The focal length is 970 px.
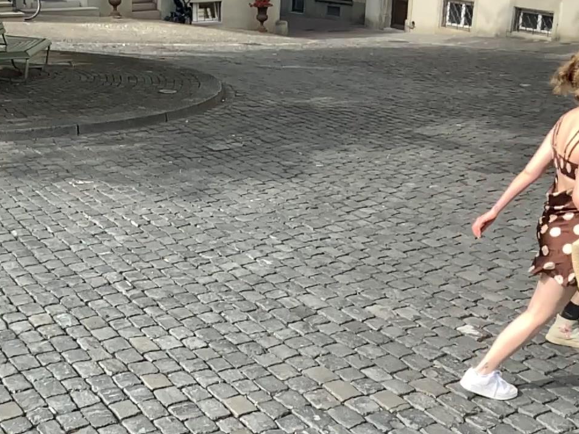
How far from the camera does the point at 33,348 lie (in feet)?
15.8

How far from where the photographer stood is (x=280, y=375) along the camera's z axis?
187 inches

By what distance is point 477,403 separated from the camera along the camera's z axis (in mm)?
4621

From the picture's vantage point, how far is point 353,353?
503cm
